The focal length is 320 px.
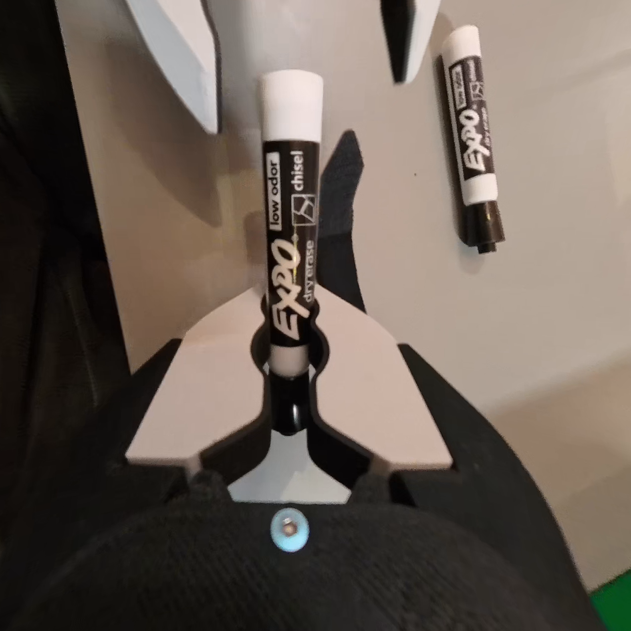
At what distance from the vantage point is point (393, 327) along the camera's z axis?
18.7 cm

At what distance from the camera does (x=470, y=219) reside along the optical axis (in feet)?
0.623

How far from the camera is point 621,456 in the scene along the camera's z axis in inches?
9.26

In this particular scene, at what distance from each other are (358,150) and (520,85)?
155 mm

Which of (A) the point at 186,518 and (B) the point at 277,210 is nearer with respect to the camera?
(A) the point at 186,518

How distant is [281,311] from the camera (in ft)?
0.347

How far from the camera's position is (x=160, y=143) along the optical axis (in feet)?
0.489

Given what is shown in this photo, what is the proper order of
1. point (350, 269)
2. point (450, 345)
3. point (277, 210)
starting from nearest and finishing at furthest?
point (277, 210)
point (350, 269)
point (450, 345)

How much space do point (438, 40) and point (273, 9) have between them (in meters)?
0.097

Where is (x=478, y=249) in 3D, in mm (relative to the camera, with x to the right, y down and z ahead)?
(92, -38, 193)

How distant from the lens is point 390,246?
0.609ft

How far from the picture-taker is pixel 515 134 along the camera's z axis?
20.7 cm

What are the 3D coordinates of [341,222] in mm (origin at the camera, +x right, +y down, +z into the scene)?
(11, -46, 157)

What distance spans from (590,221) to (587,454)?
0.152 meters

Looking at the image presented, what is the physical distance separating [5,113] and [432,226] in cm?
27.3

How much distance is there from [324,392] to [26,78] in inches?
10.83

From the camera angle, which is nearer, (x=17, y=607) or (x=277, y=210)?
(x=17, y=607)

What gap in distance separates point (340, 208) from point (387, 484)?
11.9cm

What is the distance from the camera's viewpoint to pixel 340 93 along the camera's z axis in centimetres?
17.5

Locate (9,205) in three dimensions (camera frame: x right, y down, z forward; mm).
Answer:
(-187, -67, 180)

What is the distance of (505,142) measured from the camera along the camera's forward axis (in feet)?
0.673

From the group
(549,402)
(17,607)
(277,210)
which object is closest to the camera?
(17,607)

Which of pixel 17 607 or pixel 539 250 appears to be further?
pixel 539 250
